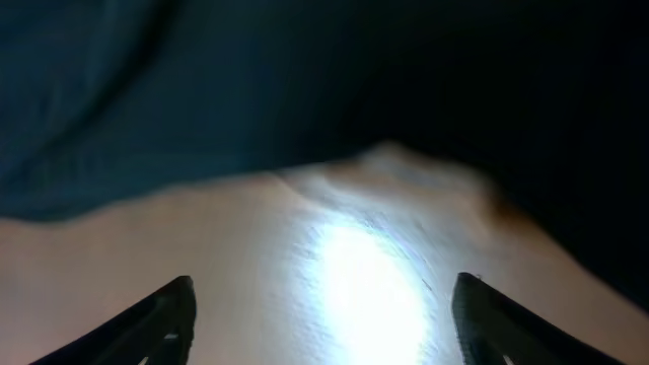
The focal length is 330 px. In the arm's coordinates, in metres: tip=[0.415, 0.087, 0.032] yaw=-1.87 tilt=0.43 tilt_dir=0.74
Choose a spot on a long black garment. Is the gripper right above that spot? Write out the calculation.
Long black garment: at (163, 91)
Spot straight below the gripper: (361, 244)
Gap right in the picture ~ -0.099 m
Gap up in the picture ~ 0.062 m
Picture right, in the arm's axes = (cos(yaw), sin(yaw)) = (cos(-1.87), sin(-1.87)) = (-0.295, -0.956)
Picture up, in the arm's axes = (-sin(yaw), cos(yaw)) = (0.956, -0.295)
Move = gap right * picture right + gap up * picture up = -0.099 * (-0.295, -0.956) + 0.062 * (0.956, -0.295) = (0.088, 0.076) m
Goal = tip + move = (0.415, 0.087) + (0.088, 0.076) = (0.503, 0.163) m
Distance to move = sqrt(0.088**2 + 0.076**2) = 0.116 m
Lined up (within 0.02 m)? 0.116 >= 0.02, so no
